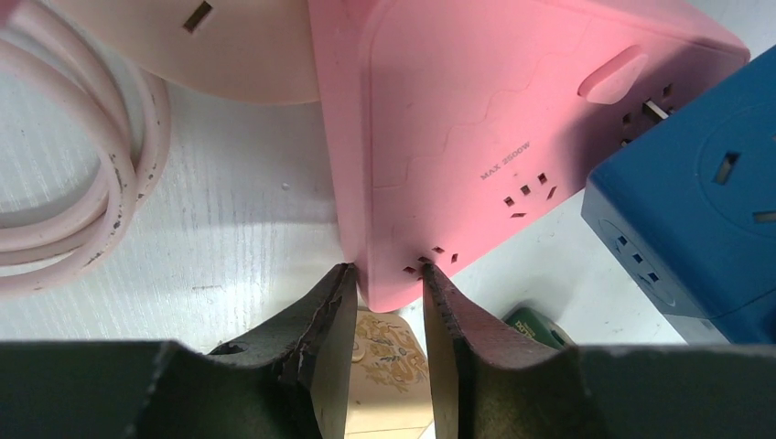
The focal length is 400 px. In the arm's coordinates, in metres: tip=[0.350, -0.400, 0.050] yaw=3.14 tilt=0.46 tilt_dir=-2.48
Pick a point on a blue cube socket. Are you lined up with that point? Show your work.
Blue cube socket: at (680, 205)
Where the gripper would land: (389, 272)
Error right in the picture ≈ 0.060 m
Error up in the picture ≈ 0.047 m
Picture right, in the arm's axes = (cos(yaw), sin(yaw)) = (cos(3.14), sin(3.14)) = (-1.000, 0.002)
Picture up, in the arm's axes = (-sin(yaw), cos(yaw)) = (-0.002, -1.000)
Move = error right × picture right + error up × picture up = 0.060 × (-1.000, 0.002) + 0.047 × (-0.002, -1.000) = (-0.060, -0.047) m
New position = tip + move = (0.350, -0.400) + (-0.060, -0.047) = (0.290, -0.447) m
Length of the move = √((-0.060)² + (-0.047)²) = 0.076 m
Lined up (within 0.02 m)? 0.076 ≥ 0.02, so no
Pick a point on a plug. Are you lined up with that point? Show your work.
Plug: at (227, 48)
Where the gripper would land: (389, 272)
Error right in the picture ≈ -0.040 m
Error up in the picture ≈ 0.080 m
Picture right, in the arm's axes = (cos(yaw), sin(yaw)) = (cos(3.14), sin(3.14)) = (-1.000, 0.002)
Picture up, in the arm's axes = (-sin(yaw), cos(yaw)) = (-0.002, -1.000)
Move = error right × picture right + error up × picture up = -0.040 × (-1.000, 0.002) + 0.080 × (-0.002, -1.000) = (0.040, -0.080) m
New position = tip + move = (0.350, -0.400) + (0.040, -0.080) = (0.390, -0.480) m
Length of the move = √(0.040² + (-0.080)²) = 0.089 m
Lined up (within 0.02 m)? 0.089 ≥ 0.02, so no
